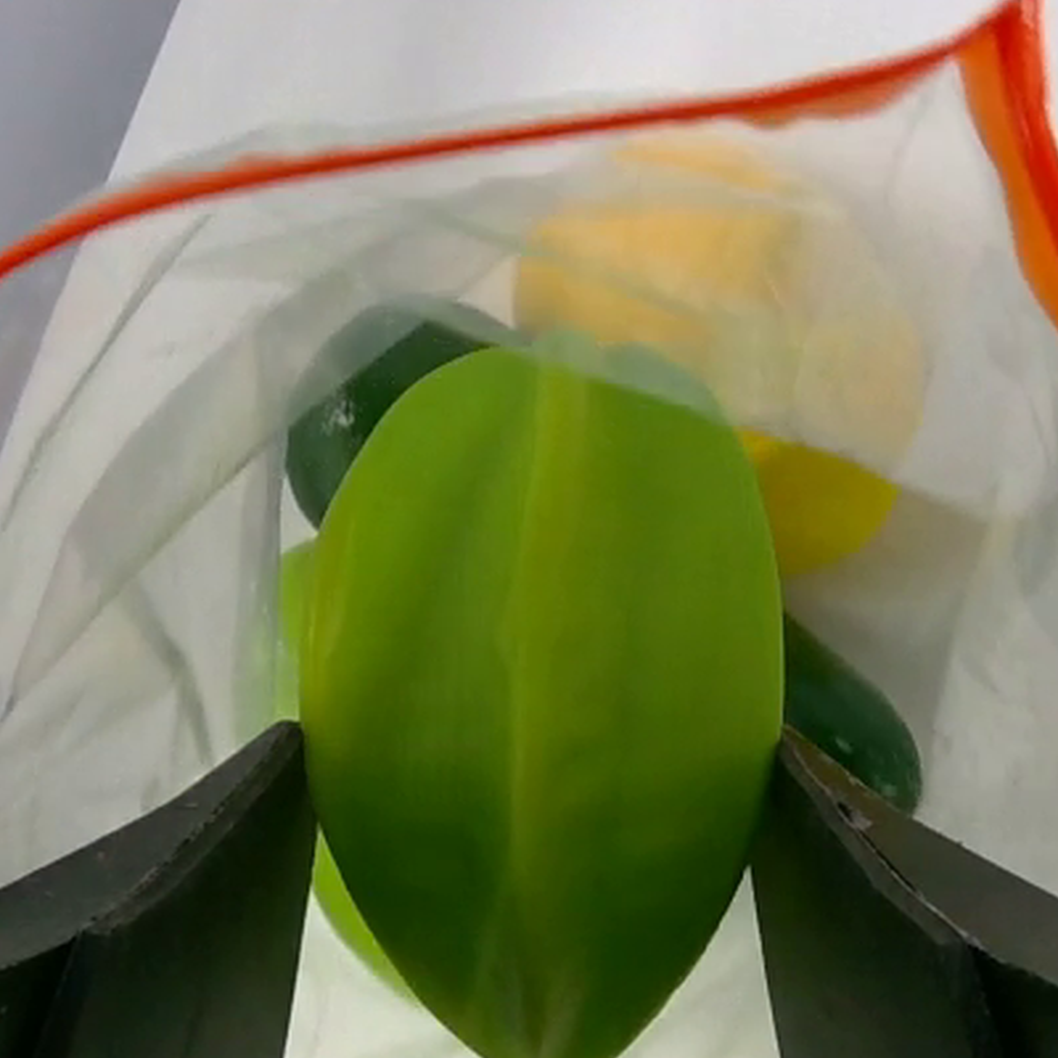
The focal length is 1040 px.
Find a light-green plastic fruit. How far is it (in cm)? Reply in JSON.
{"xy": [543, 673], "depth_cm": 11.7}
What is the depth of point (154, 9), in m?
0.574
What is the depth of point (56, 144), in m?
0.591
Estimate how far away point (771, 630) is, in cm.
13.0
